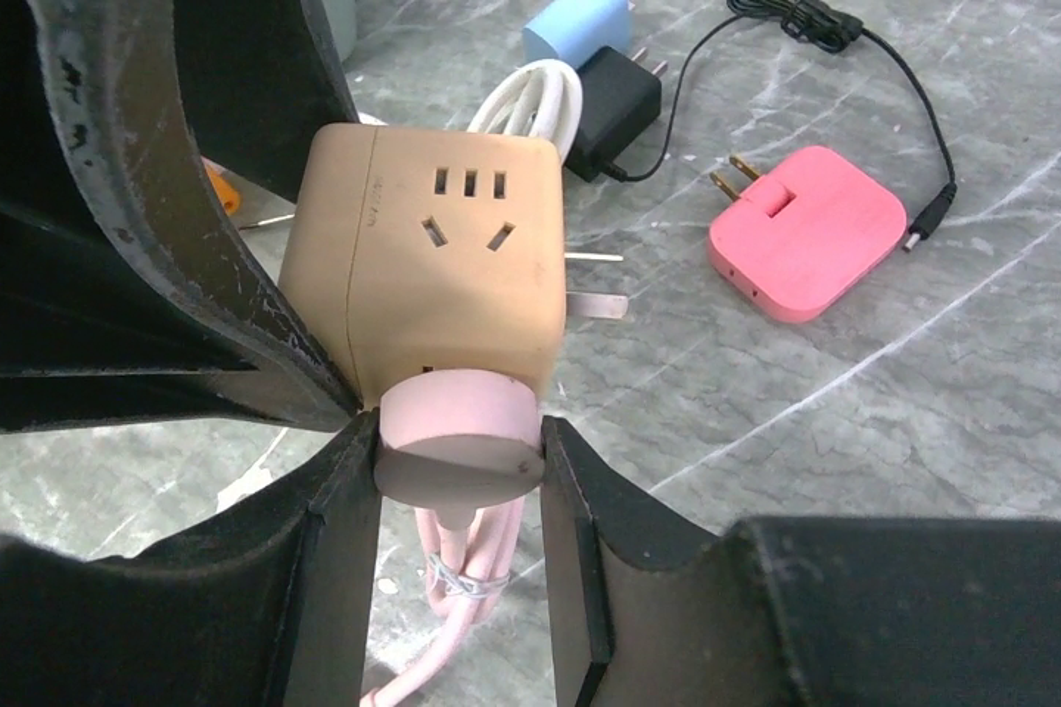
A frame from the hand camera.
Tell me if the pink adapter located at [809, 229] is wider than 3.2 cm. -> yes
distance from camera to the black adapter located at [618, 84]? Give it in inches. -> ~11.1 in
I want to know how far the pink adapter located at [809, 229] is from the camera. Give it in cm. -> ~25.4 cm
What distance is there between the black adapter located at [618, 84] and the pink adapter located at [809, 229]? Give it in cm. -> ~10.3 cm
